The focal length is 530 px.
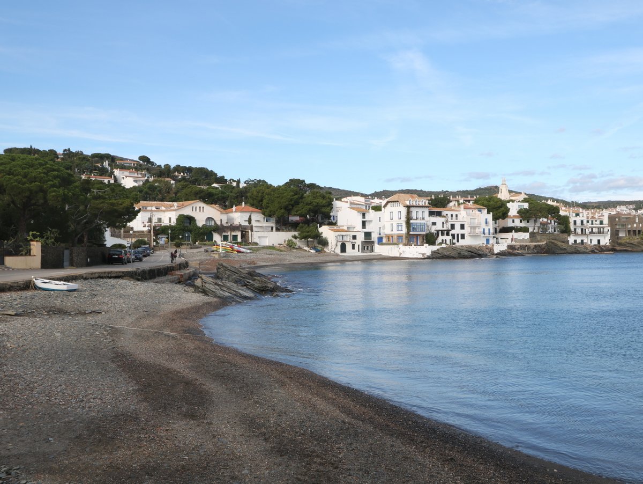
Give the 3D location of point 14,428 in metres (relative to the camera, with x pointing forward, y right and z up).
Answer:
(9.65, -5.55, -3.36)

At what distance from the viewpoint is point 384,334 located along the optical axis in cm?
2714

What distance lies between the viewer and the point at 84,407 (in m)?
11.2

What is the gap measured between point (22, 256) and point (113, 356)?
1088 inches

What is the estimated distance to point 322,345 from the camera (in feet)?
77.7

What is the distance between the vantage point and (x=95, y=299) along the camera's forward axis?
29.3 meters

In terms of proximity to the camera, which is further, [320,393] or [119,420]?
[320,393]

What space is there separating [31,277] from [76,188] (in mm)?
17394

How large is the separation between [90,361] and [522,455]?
38.8 ft

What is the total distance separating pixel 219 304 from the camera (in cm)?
3766

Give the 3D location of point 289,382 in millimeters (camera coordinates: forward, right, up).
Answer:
(15250, -910, -4000)

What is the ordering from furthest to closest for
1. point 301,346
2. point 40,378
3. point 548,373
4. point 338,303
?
1. point 338,303
2. point 301,346
3. point 548,373
4. point 40,378

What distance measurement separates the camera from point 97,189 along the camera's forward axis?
5541cm

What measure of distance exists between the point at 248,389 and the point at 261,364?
3.87m

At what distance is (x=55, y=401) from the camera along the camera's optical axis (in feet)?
37.5

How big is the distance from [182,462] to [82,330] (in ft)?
43.5

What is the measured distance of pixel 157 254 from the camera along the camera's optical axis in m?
78.9

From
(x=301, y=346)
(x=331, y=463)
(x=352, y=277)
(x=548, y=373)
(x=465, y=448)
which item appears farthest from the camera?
(x=352, y=277)

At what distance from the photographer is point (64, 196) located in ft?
136

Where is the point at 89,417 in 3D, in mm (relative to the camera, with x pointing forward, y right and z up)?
(10641, -4627, -3485)

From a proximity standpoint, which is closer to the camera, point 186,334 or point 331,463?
point 331,463

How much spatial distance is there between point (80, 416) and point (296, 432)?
4305 mm

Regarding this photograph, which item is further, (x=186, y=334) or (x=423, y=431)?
(x=186, y=334)
